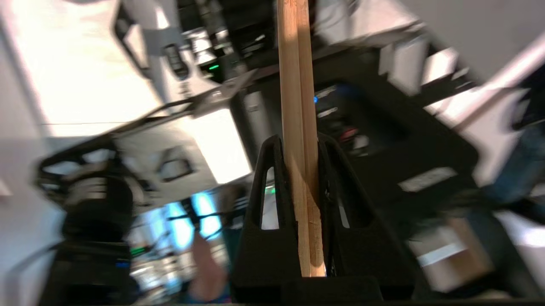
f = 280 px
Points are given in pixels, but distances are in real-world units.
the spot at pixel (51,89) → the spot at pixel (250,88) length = 759 mm.
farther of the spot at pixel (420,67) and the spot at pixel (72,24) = The spot at pixel (72,24).
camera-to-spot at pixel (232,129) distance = 387 mm.
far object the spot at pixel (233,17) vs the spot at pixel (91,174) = The spot at pixel (233,17).
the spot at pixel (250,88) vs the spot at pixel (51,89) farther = The spot at pixel (51,89).
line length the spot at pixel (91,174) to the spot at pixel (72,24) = 557 mm.
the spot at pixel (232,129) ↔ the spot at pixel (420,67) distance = 280 mm.
